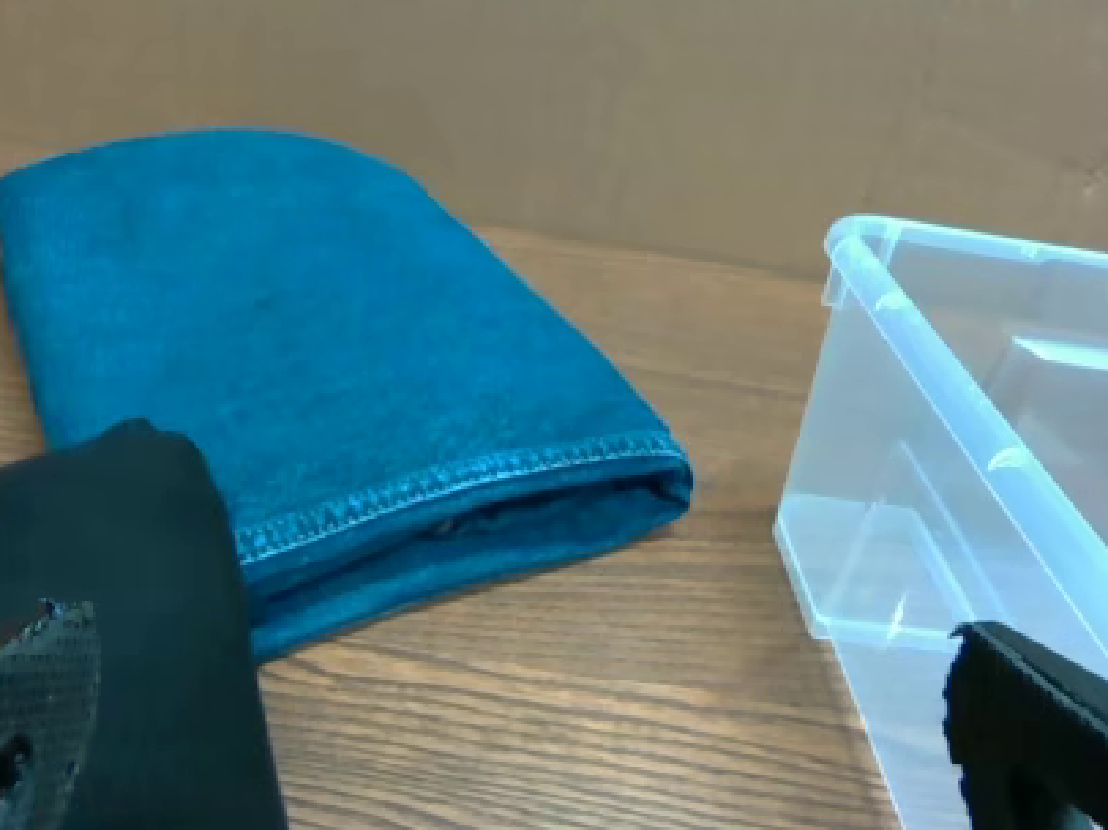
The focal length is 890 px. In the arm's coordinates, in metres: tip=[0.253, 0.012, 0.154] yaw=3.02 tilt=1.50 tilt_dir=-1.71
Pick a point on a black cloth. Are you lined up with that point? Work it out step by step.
Black cloth: pixel (88, 525)
Where the gripper would land if lowered straight down: below the image
Offset right in the image ≈ -0.096 m
Offset up in the image ≈ 0.110 m
Image right, in the arm's axes = (cos(yaw), sin(yaw)) = (cos(3.02), sin(3.02)) = (-0.993, 0.121)
Image up, in the arm's axes = (-sin(yaw), cos(yaw)) = (-0.121, -0.993)
Move = offset right · image right + offset up · image up = -0.096 · (-0.993, 0.121) + 0.110 · (-0.121, -0.993) = (0.082, -0.121) m
Target = tip + move = (0.253, 0.012) + (0.082, -0.121) = (0.335, -0.109) m
Length of the move = √(0.082² + (-0.121)²) = 0.146 m
Lined up (within 0.02 m)? 0.146 ≥ 0.02, so no
